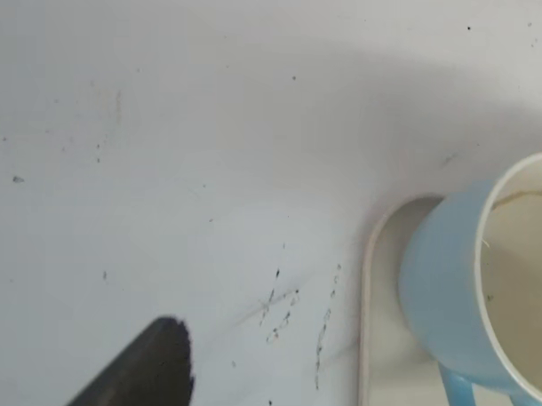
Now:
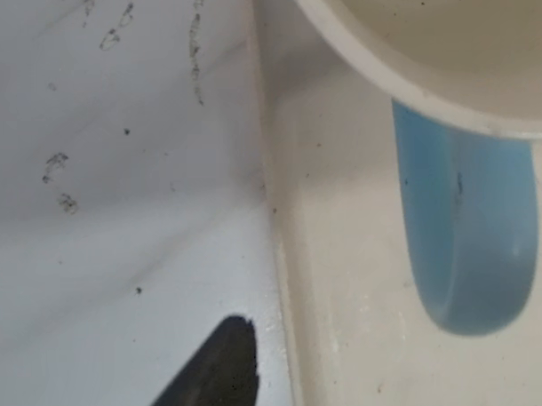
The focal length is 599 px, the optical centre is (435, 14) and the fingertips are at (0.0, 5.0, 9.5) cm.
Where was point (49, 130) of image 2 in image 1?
[225, 395]
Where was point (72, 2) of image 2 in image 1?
[256, 307]
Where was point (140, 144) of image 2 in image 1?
out of view
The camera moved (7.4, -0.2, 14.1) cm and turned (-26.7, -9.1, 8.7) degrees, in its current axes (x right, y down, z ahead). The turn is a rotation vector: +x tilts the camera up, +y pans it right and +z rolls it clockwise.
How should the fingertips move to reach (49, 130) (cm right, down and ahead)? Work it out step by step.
In image 1: (225, 395)
Lens distortion: small
Corrected for the turn = (225, 395) rotated by (26.7, 9.1, -8.7) degrees = (381, 84)
Disparity in x = 381 − 49 = 332 px
Pixels from centre = 381 − 435 = -54 px
Depth = (focal length × move right − pixels from centre × move ahead) / disparity = (599 × 7.4 − (-54) × 14.1) / 332 = (4432.6 − (-761.4)) / 332 = 5194 / 332 = 15.6 cm
Right of the camera ≈ -10.1 cm
Down from the camera ≈ 2.8 cm
Offset = (right, down, depth) − fingertips = (-10.1, 2.8, 15.6) − (0.0, 5.0, 9.5) = (-10.1, -2.2, 6.1) cm
Is that point where the fingertips would close? no
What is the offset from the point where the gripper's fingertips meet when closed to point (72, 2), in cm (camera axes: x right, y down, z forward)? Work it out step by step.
In image 1: (256, 307)
Lens distortion: small
Corrected for the turn = (256, 307) rotated by (26.7, 9.1, -8.7) degrees = (390, 18)
Disparity in x = 390 − 72 = 318 px
Pixels from centre = 390 − 435 = -45 px
Depth = (focal length × move right − pixels from centre × move ahead) / disparity = (599 × 7.4 − (-45) × 14.1) / 318 = (4432.6 − (-634.5)) / 318 = 5067.1 / 318 = 15.9 cm
Right of the camera = (x − centre x) × depth / focal length = (72 − 435) × 15.9 / 599 = -9.6 cm
Down from the camera = (y − centre y) × depth / focal length = (2 − 14) × 15.9 / 599 = -0.3 cm
Offset = (right, down, depth) − fingertips = (-9.6, -0.3, 15.9) − (0.0, 5.0, 9.5) = (-9.6, -5.3, 6.4) cm
Is that point where the fingertips would close? no
